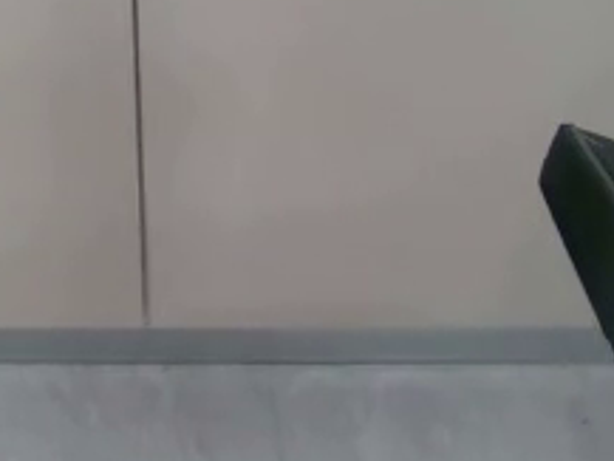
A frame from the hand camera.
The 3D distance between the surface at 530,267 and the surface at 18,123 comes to 0.453 m.
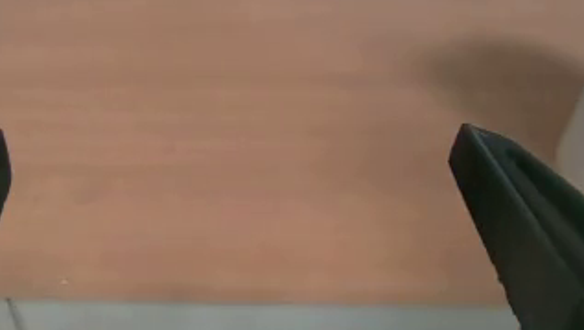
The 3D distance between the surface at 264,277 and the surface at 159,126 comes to 0.181 m.
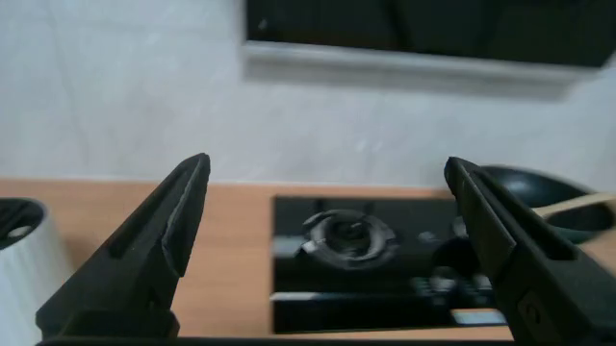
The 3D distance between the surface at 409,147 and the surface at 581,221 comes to 0.416 m.
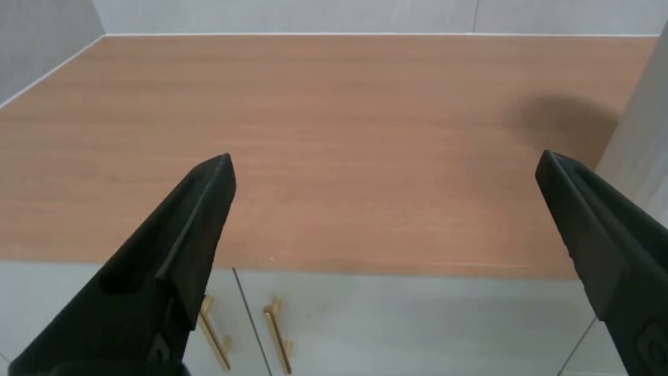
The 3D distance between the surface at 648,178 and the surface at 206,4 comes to 0.783 m.
